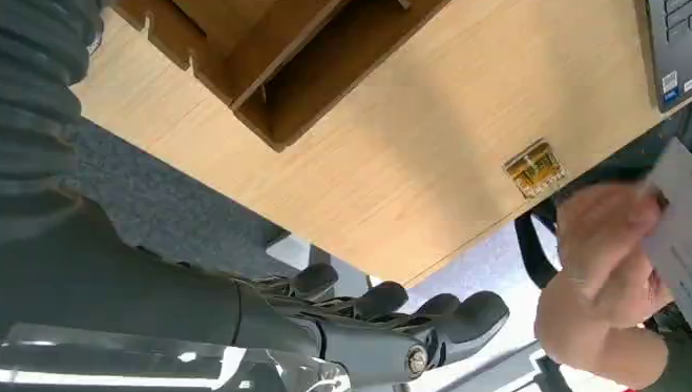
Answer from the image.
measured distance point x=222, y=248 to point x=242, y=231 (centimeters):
10.2
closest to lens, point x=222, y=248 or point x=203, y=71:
point x=203, y=71
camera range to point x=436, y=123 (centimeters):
42.8
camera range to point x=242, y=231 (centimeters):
156.1
